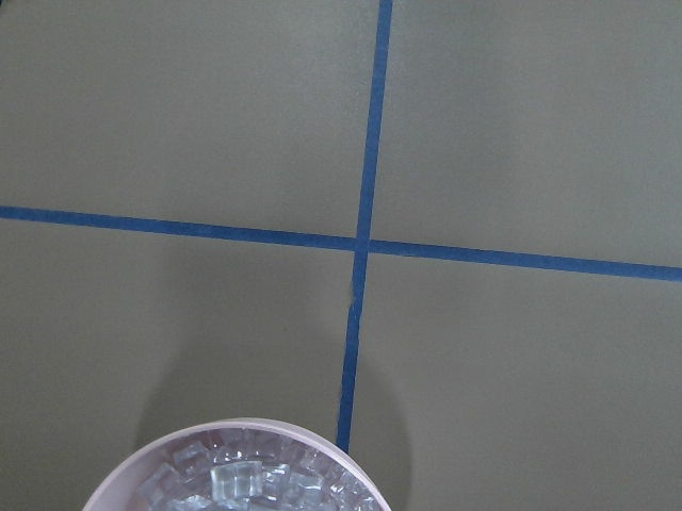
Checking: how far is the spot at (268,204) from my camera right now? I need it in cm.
Around 37.7 centimetres.
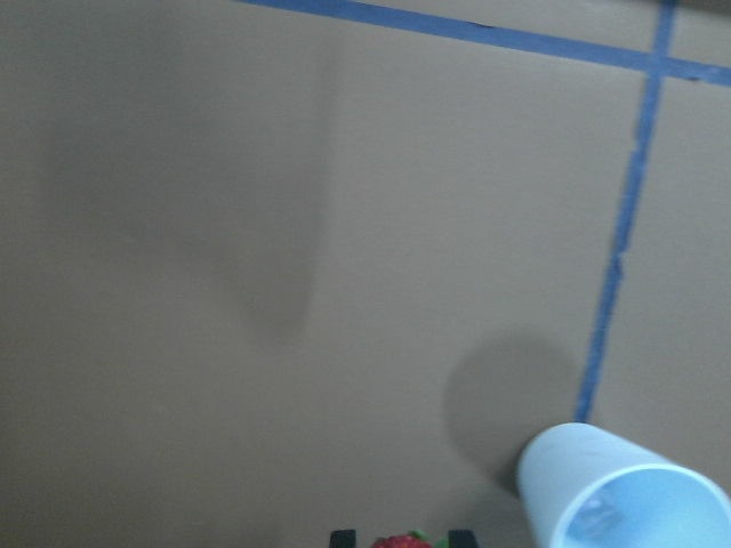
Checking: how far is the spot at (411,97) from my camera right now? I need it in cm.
Around 27.8 centimetres.
